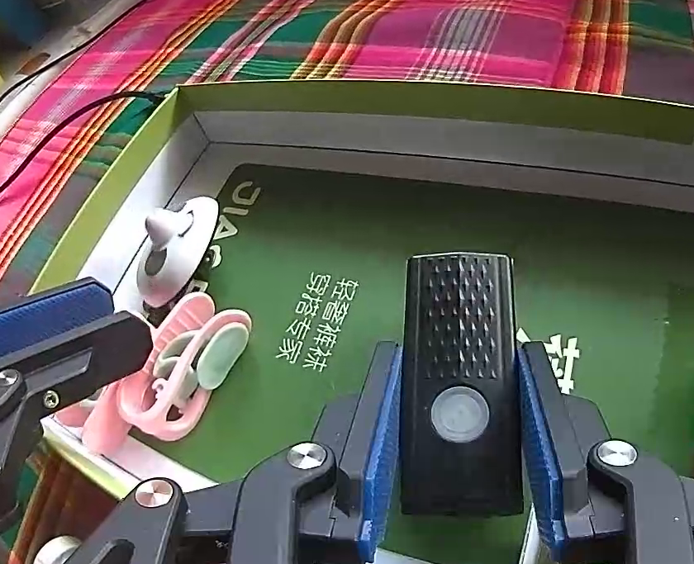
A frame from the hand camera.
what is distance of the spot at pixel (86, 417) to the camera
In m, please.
0.156
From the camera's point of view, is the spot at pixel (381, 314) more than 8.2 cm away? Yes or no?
Yes
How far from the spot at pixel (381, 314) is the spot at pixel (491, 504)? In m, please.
0.070
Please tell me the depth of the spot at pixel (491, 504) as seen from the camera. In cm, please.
10.2
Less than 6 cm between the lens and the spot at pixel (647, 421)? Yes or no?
No
